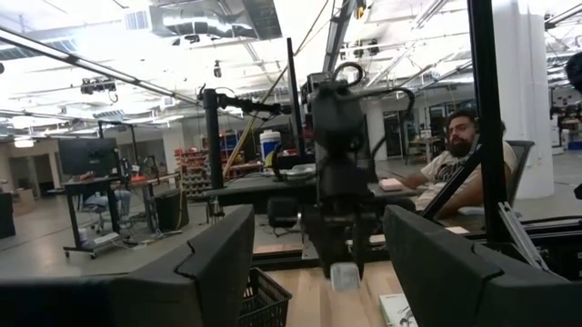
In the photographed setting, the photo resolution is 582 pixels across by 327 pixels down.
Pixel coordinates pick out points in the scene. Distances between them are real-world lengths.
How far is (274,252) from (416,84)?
4524mm

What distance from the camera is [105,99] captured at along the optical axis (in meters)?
4.749

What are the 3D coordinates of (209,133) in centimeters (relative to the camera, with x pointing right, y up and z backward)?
(-33.4, 13.2, -117.3)

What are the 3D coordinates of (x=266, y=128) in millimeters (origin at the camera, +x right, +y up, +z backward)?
(-140, 197, -1545)

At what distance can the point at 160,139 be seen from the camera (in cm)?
497.7

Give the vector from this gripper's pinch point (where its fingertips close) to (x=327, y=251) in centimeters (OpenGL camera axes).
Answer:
(3.2, -8.7, -25.7)

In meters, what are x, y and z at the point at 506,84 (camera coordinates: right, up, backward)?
(2.197, 0.850, -3.012)

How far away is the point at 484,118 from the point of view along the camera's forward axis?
615 mm

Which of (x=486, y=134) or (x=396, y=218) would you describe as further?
(x=486, y=134)

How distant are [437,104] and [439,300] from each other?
16.993 ft

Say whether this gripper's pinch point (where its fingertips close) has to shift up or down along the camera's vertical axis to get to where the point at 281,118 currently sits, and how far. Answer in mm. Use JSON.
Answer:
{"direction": "up", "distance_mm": 258}

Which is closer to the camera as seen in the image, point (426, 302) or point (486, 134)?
point (426, 302)

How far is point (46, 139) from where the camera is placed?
4.843 meters

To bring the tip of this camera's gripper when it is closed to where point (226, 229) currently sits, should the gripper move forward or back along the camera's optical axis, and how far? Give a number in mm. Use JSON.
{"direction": "back", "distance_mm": 27}

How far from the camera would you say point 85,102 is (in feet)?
15.450

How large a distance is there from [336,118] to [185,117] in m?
5.119

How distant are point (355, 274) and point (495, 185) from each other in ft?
1.533

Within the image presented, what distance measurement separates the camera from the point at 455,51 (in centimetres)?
447.0

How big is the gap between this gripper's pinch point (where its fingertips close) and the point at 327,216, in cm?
24.1

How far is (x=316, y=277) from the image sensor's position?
2.136 ft

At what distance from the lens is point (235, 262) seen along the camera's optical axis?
0.080 metres

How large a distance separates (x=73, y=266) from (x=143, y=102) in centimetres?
269.9

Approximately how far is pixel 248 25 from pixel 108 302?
371.7cm

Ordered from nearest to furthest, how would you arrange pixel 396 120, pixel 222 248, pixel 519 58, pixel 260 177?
1. pixel 222 248
2. pixel 260 177
3. pixel 519 58
4. pixel 396 120

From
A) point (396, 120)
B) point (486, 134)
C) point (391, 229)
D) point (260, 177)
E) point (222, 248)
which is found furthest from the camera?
point (396, 120)

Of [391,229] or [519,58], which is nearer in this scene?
[391,229]

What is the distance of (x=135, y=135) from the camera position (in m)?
4.932
